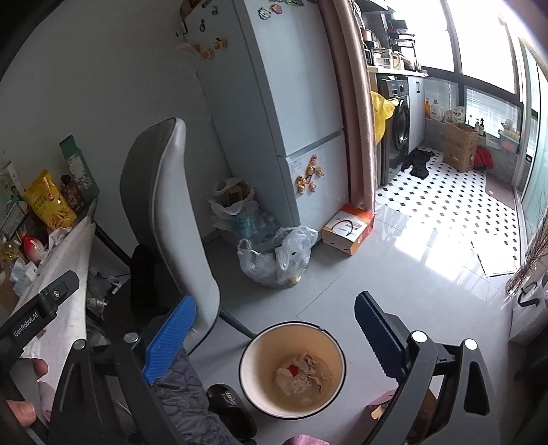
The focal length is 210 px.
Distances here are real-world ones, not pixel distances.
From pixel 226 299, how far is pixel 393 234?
3.380 feet

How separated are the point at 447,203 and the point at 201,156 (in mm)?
1745

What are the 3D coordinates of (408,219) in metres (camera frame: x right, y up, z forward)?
(0.884, 0.100, 1.176)

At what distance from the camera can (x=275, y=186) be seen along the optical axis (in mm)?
974

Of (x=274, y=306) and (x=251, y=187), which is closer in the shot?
(x=274, y=306)

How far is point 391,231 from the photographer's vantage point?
3.750 feet

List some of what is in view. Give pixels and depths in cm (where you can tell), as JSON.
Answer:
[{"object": "black slipper", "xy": [231, 407], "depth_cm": 58.6}, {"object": "clear plastic bag", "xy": [277, 257]}, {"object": "fridge", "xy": [291, 113], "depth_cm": 71.7}, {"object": "orange-white box", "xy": [348, 228], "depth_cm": 110.0}]

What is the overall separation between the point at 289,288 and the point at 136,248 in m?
0.73

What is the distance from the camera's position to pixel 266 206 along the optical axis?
1153 millimetres

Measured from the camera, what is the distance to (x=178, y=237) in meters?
0.39

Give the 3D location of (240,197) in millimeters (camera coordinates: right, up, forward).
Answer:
(-186, 208, 1149)

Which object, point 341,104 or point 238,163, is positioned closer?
point 341,104

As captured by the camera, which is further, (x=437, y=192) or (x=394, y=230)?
(x=437, y=192)

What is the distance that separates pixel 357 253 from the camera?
109.6 centimetres

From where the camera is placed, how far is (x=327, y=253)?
3.787 ft

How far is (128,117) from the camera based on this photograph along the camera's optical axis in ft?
2.45

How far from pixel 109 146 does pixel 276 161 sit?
33.77 inches

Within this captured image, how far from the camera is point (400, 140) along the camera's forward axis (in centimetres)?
134.0
